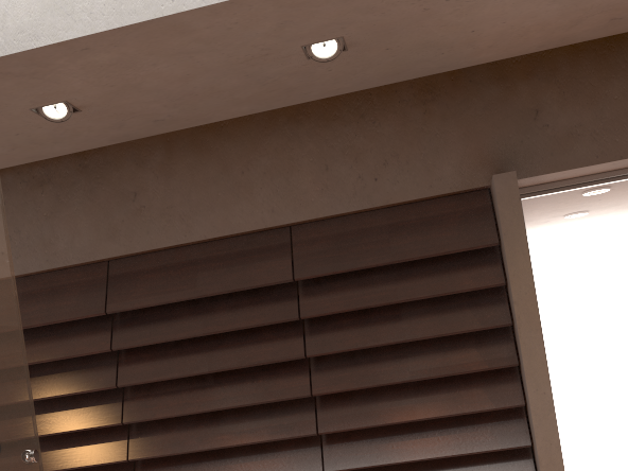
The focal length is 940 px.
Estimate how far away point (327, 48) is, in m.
3.643
